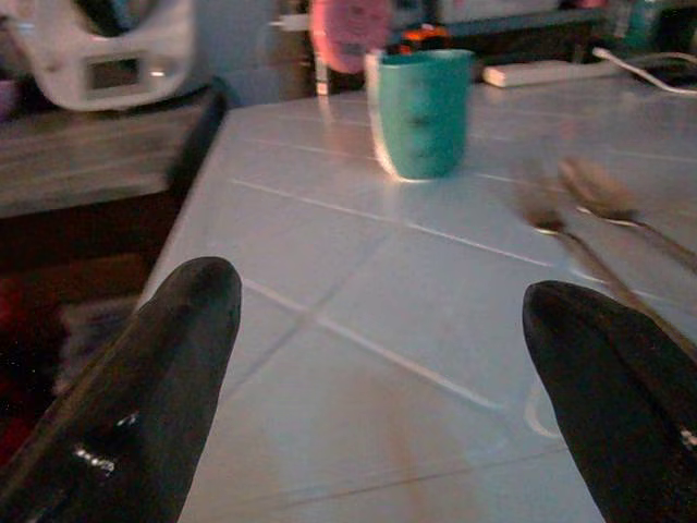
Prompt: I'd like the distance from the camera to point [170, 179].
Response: Maybe 476 millimeters.

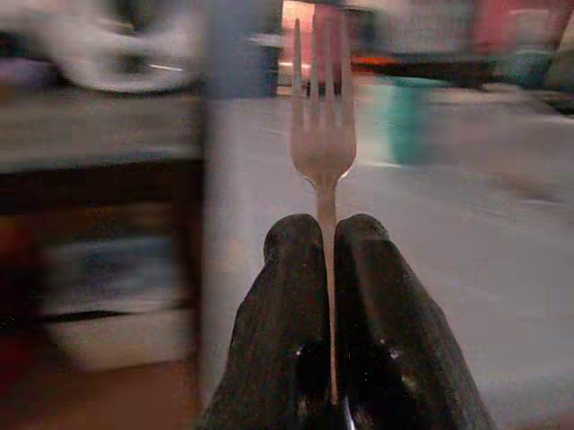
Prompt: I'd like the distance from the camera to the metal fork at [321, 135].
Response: Maybe 124 millimeters.

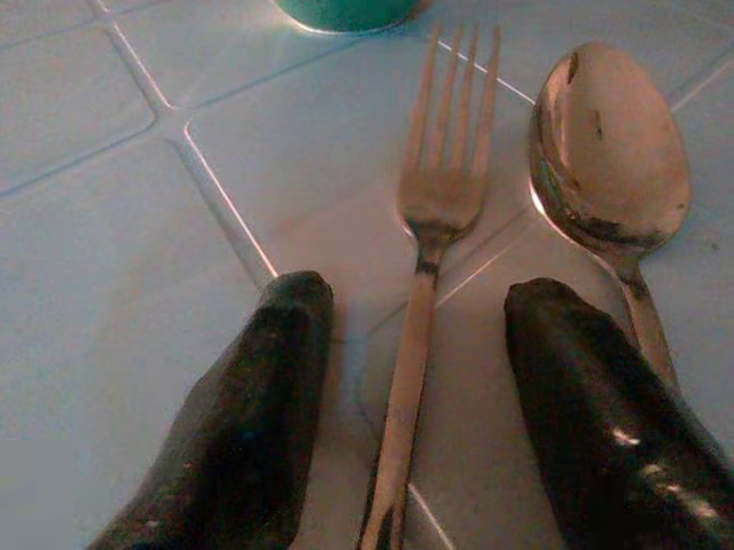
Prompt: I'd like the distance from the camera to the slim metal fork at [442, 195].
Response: Maybe 124 millimeters.

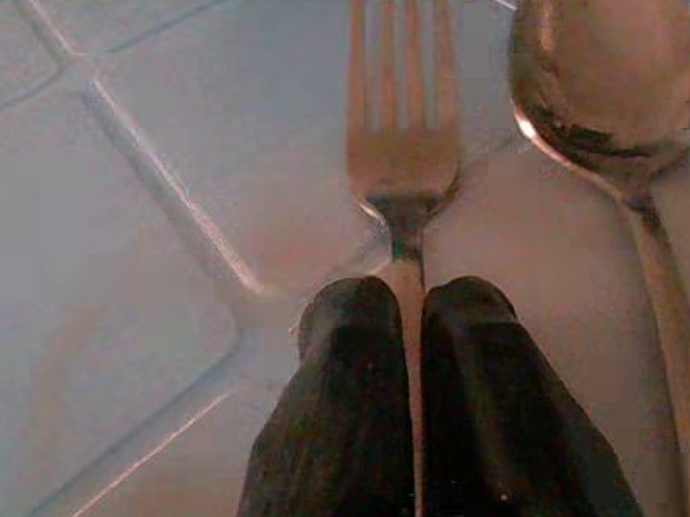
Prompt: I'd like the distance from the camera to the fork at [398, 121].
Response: Maybe 140 millimeters.

